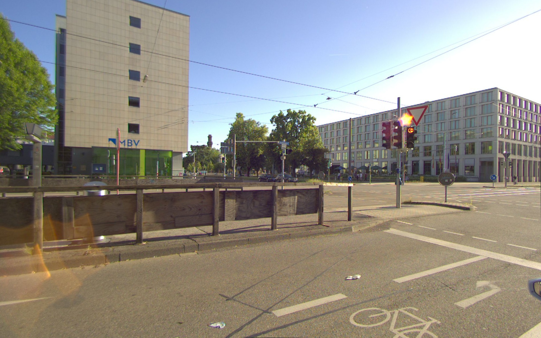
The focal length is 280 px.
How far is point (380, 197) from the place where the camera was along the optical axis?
1630 cm

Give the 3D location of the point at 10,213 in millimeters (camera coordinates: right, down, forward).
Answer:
(-3957, 620, 4183)

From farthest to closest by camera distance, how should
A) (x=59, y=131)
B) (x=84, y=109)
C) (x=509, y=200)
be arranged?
(x=59, y=131) > (x=84, y=109) > (x=509, y=200)

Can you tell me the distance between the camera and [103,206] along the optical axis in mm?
4792

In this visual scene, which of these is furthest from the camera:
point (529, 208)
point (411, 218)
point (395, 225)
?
point (529, 208)

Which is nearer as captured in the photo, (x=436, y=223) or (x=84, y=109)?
(x=436, y=223)

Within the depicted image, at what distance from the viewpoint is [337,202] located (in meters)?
13.3

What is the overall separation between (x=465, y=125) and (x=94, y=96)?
279ft

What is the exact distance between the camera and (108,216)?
15.9 ft

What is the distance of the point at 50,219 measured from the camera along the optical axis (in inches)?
175

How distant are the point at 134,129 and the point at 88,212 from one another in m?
39.5

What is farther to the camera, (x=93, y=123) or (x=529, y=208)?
(x=93, y=123)

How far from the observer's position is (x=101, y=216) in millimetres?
4750

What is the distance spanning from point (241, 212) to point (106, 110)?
35.3m

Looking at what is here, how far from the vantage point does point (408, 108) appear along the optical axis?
36.4 feet

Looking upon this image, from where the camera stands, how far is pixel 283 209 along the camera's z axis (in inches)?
266

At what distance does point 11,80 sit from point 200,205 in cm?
2684

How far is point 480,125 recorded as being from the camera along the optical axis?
72295 mm

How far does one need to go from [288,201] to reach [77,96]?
36.1 metres

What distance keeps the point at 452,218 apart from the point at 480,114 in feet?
267

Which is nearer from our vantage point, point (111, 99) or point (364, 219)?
point (364, 219)

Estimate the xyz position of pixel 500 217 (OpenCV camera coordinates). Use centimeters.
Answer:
(764, 149, 929)

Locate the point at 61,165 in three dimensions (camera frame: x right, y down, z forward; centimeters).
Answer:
(-3300, -81, 4333)
